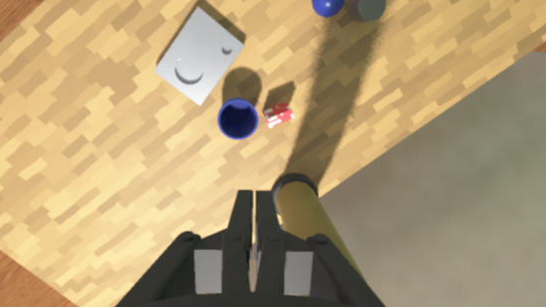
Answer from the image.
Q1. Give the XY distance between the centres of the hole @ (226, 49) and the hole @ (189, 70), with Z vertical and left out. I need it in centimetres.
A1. 6.6

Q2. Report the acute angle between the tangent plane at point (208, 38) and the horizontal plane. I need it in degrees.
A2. 0

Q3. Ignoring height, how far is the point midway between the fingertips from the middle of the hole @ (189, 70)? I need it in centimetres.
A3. 7.0

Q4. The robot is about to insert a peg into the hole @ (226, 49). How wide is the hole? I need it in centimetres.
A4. 1.6

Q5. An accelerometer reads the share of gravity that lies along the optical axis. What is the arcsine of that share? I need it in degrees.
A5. 68

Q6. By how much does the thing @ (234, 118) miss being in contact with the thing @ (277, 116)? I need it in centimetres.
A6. 1.3

